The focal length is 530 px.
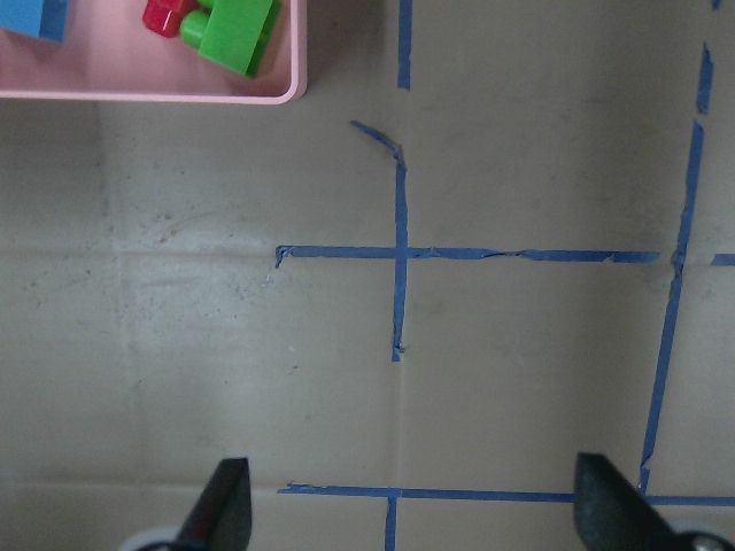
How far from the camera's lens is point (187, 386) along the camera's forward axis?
1.640 feet

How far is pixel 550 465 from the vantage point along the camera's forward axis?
50.9 centimetres

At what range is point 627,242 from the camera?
453mm

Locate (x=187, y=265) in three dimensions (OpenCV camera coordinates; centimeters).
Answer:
(-16.0, -0.9, 47.0)

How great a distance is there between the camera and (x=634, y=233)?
45.1 cm

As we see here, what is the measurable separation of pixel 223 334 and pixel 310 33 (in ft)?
0.875

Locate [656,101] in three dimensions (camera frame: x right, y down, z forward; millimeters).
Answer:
(228, -139, 423)

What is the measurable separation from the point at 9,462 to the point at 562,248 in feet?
1.859

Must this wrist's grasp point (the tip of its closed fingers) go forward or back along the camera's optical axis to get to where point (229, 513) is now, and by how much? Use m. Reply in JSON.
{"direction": "back", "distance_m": 0.035}

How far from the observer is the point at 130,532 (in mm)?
544

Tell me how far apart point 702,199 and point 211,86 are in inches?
16.24

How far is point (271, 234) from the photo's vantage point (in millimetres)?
460

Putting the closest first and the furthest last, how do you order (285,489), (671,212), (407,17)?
(407,17) < (671,212) < (285,489)

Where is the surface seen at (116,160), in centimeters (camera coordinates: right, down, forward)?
(-21.3, -9.7, 44.8)

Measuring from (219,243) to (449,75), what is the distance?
237mm

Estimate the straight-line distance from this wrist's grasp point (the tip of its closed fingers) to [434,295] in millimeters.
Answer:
316

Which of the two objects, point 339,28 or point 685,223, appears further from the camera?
point 685,223

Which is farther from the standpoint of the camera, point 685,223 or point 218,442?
point 218,442

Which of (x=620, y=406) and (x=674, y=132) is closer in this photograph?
(x=674, y=132)

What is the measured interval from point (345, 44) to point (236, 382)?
311 millimetres

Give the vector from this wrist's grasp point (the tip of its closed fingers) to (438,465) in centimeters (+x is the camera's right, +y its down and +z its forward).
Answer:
(5.4, 12.5, 35.3)

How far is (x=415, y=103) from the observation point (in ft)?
1.408

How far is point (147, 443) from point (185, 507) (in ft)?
0.258

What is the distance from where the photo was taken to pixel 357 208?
452 millimetres

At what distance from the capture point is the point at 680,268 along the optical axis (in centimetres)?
45.7

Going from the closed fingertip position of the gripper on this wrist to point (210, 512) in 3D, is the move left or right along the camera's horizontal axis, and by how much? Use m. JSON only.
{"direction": "left", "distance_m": 0.047}

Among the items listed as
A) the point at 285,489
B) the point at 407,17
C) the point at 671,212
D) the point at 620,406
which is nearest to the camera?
the point at 407,17
